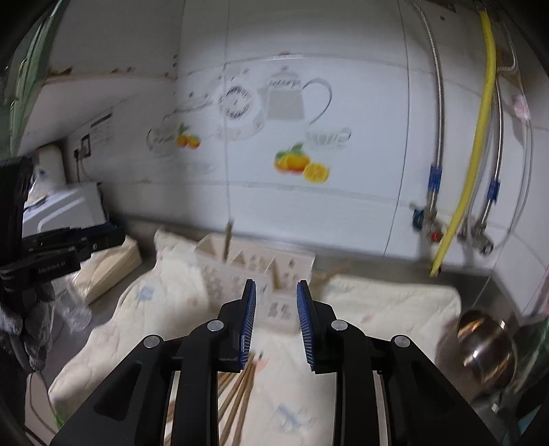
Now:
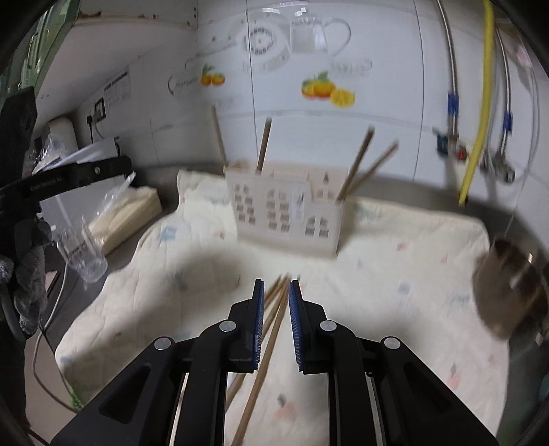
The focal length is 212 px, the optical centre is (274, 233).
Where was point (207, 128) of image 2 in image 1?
[183, 190]
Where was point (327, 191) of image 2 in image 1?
[293, 274]
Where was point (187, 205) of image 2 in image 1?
[164, 264]
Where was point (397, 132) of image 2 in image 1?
[370, 208]
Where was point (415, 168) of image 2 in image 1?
[387, 243]
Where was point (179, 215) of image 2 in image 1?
[157, 275]
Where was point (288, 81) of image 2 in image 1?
[262, 151]
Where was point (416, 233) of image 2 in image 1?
[383, 305]
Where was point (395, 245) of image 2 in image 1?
[360, 318]
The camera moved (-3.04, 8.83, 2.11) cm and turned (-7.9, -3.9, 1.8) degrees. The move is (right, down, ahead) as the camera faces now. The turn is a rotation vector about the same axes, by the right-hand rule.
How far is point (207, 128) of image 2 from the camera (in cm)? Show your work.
Match in image 1: (183, 190)
Lens distortion: too large to triangulate
Depth ≈ 43.2 cm
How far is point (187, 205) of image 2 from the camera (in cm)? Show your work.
Match in image 1: (164, 264)
Lens distortion: too large to triangulate
Depth ≈ 49.3 cm
